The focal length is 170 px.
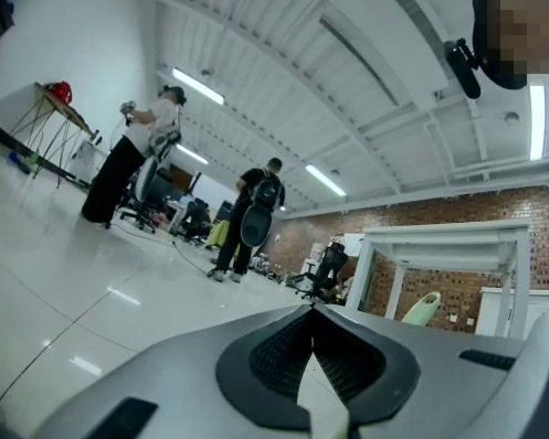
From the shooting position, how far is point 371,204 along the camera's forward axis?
3.449m

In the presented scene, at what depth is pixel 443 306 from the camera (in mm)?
1428

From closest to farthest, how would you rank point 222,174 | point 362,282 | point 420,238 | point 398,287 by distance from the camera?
point 420,238 → point 362,282 → point 398,287 → point 222,174

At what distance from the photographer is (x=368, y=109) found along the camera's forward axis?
6.452 ft

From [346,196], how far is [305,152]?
1799 millimetres

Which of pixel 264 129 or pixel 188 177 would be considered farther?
pixel 188 177

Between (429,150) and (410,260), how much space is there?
2.560 metres

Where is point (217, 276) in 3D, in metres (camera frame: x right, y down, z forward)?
(-0.634, 0.609, 1.765)

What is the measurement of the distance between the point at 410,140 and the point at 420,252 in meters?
2.467

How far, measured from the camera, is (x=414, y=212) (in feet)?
8.064

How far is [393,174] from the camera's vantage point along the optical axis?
9.194ft

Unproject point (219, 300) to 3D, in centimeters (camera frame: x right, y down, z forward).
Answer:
(-39.4, 55.2, 108.8)

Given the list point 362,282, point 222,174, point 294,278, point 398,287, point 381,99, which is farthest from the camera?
point 222,174

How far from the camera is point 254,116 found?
3.159m

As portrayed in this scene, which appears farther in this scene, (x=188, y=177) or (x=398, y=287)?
(x=188, y=177)

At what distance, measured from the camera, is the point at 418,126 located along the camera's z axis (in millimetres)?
1700

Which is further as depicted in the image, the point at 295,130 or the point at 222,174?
the point at 222,174

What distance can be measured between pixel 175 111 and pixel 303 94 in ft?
6.128

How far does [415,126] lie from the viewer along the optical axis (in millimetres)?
1722

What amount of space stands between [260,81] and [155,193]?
2.587 meters

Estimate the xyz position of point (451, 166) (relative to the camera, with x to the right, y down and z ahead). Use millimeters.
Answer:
(2705, -883, 1666)

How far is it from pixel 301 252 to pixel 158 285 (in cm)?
432.8

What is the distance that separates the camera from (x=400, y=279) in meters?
0.968
